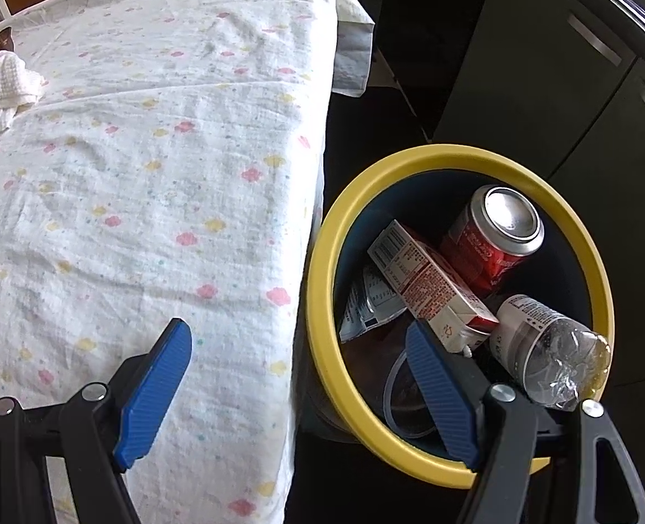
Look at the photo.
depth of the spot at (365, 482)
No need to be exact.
52 cm

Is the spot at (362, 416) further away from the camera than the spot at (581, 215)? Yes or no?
no

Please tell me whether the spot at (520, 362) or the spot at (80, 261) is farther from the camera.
the spot at (520, 362)

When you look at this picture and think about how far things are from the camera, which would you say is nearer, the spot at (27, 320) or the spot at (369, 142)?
the spot at (27, 320)

